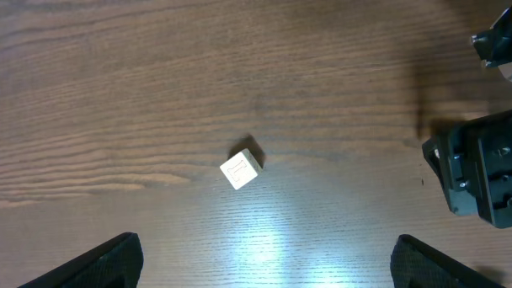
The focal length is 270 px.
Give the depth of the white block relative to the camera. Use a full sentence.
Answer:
From the look of it, the white block is 28.2 cm from the camera.
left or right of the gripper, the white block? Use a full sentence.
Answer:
To grasp the white block, the jaws have to slide left.
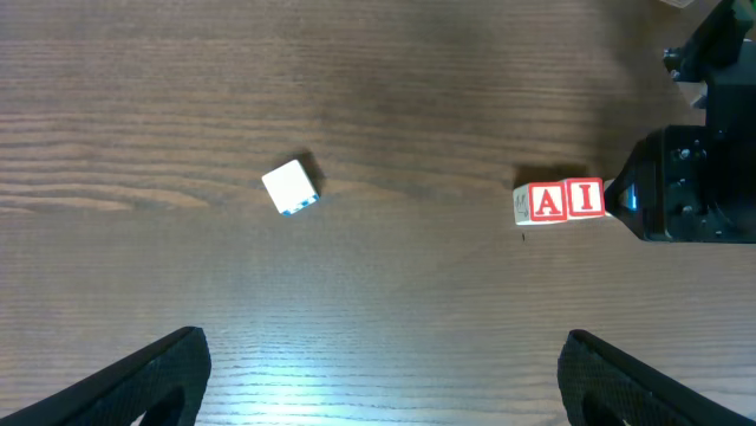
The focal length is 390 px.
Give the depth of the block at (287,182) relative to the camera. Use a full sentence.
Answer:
From the look of it, the block at (287,182) is 28.2 cm from the camera.
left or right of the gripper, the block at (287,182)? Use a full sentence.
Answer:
To grasp the block at (287,182), the jaws have to slide left.
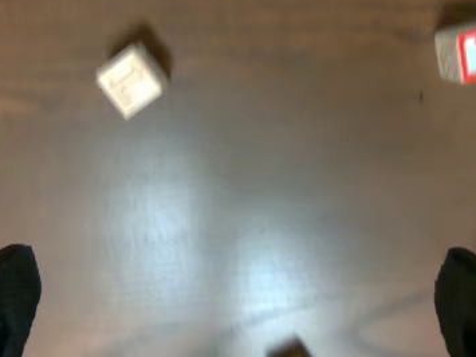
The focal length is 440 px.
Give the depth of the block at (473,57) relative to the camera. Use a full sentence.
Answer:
From the look of it, the block at (473,57) is 26.0 cm from the camera.
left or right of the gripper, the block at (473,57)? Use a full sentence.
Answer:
To grasp the block at (473,57), the jaws have to slide right.
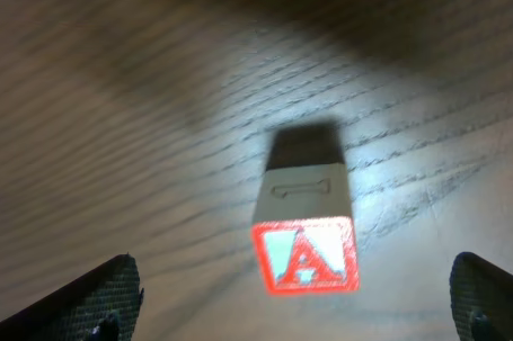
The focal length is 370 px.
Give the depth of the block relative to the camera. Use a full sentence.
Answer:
From the look of it, the block is 10.6 cm from the camera.
